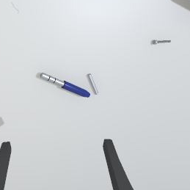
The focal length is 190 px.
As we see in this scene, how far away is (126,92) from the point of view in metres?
0.283

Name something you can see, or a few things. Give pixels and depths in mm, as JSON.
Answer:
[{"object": "plug", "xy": [66, 85], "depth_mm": 220}, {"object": "bolt", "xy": [156, 42], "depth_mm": 268}]

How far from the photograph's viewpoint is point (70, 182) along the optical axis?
0.294 meters

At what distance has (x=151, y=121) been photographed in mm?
331

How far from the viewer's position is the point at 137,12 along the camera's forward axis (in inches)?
9.61

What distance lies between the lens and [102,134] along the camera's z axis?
289 mm

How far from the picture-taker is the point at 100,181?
0.326m

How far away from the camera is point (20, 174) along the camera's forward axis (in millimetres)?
243
